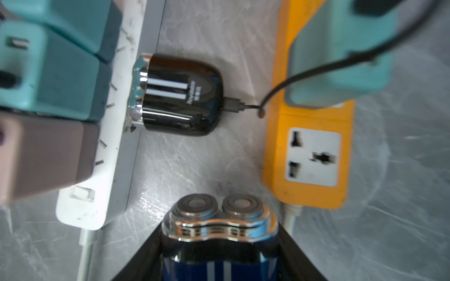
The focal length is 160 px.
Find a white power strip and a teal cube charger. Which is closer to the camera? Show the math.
White power strip: pixel (91, 202), depth ≈ 11.8 cm
Teal cube charger: pixel (61, 87), depth ≈ 8.8 cm
Depths: 8.8 < 11.8
Answer: teal cube charger
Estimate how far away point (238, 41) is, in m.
0.14
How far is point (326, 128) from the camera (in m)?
0.11
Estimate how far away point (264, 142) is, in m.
0.14
